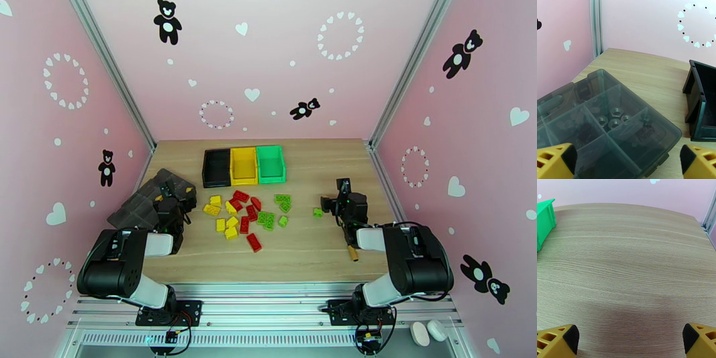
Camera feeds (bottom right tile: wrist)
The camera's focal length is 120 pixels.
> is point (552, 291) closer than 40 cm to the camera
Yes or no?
Yes.
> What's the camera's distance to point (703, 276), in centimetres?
About 21.3 cm from the camera.
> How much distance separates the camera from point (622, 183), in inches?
The camera is 12.9 in from point (622, 183).
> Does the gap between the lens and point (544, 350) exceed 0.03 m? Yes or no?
Yes.
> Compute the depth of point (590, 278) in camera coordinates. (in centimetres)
Roughly 19.6 cm.
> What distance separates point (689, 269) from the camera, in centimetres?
I'd say 22.1 cm.
